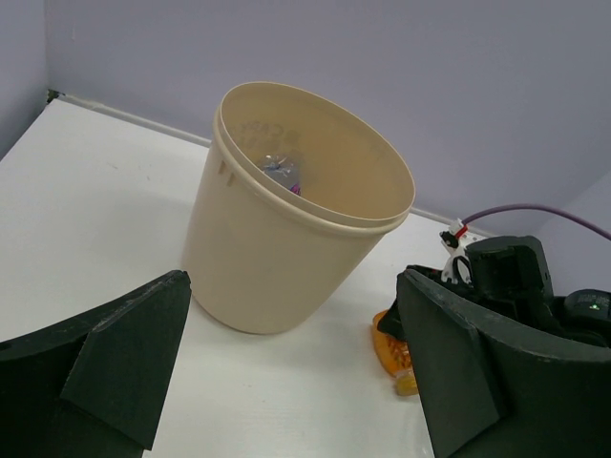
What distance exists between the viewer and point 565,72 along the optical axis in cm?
72.0

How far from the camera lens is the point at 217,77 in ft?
2.232

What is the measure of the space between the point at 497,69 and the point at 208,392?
29.20 inches

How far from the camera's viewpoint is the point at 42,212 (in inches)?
18.87

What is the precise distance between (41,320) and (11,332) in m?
0.026

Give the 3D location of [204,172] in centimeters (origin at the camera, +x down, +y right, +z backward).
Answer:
(-6.7, -11.1, -39.9)

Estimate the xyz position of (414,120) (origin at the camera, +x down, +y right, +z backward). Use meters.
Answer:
(-0.236, 0.221, -0.772)

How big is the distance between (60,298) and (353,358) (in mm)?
377

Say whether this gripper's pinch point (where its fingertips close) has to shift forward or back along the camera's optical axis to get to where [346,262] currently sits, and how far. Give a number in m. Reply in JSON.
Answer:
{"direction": "forward", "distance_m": 0.247}

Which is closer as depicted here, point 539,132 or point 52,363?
point 52,363

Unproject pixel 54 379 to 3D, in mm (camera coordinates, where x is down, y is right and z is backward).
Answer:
(27, -48, -70)

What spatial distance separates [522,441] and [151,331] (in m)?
0.098

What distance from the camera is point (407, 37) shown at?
654mm

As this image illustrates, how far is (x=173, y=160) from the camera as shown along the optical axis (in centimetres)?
65.9

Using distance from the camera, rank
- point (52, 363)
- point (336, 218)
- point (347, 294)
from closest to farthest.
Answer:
point (52, 363)
point (336, 218)
point (347, 294)

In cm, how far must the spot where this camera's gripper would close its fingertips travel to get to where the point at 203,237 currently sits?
28.6

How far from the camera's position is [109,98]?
27.24 inches

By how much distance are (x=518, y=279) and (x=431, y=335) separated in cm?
32.0

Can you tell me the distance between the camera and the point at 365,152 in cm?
49.9

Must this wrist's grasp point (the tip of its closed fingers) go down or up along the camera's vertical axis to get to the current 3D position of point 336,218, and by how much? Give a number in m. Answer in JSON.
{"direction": "up", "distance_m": 0.030}

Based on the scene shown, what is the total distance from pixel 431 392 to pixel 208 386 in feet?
1.189

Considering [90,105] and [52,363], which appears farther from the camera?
[90,105]

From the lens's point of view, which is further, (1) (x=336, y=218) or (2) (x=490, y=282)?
(2) (x=490, y=282)

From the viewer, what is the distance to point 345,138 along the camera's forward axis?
0.508 m

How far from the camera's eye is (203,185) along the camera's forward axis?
401mm

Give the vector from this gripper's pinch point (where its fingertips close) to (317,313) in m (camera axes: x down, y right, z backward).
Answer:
(0.102, 0.020, -0.411)

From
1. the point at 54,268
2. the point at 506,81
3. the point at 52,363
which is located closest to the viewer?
the point at 52,363
